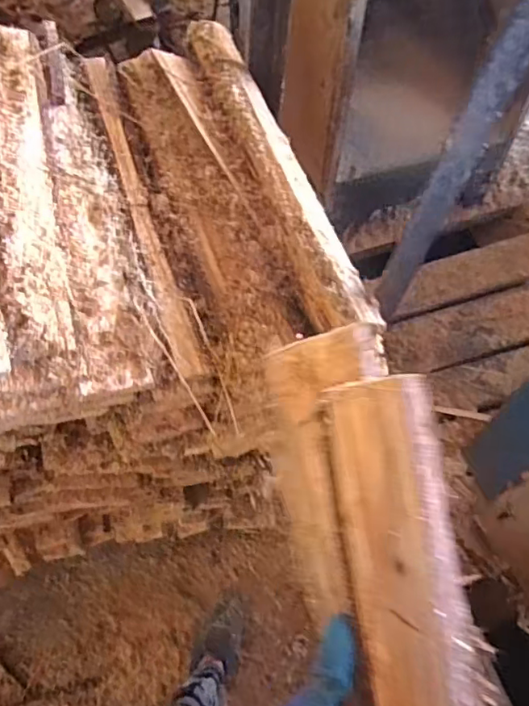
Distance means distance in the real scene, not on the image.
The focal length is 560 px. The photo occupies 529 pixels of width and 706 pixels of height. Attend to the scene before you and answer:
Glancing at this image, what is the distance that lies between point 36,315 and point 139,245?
0.569ft

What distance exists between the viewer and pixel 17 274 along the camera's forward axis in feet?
1.684

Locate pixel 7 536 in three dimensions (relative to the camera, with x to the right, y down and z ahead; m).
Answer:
(-0.428, 0.305, 0.904)

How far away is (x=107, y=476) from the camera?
2.218 ft

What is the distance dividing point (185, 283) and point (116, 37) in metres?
1.777

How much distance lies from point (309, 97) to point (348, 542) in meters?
1.182

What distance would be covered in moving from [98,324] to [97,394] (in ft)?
0.248

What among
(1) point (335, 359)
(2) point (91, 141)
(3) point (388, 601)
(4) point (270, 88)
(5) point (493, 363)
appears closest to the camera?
(3) point (388, 601)

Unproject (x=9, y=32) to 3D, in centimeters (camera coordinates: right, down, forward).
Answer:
(-32.4, -40.6, 69.9)

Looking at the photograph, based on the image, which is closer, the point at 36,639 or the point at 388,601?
the point at 388,601

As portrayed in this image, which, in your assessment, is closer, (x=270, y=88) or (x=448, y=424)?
(x=270, y=88)

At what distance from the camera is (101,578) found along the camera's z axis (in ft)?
4.101

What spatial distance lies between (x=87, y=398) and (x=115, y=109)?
40.7 cm

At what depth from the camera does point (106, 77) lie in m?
0.747

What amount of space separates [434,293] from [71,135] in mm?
1096

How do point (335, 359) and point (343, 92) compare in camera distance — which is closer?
point (335, 359)

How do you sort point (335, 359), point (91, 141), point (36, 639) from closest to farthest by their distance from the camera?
point (335, 359) → point (91, 141) → point (36, 639)

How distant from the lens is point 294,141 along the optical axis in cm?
138.2

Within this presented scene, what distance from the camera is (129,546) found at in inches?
50.50

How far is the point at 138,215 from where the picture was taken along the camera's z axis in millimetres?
648

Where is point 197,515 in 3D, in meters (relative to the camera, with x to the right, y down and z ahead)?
(-0.128, 0.307, 1.050)

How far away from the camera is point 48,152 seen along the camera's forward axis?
0.632 m

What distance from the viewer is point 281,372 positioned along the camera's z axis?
0.425 metres
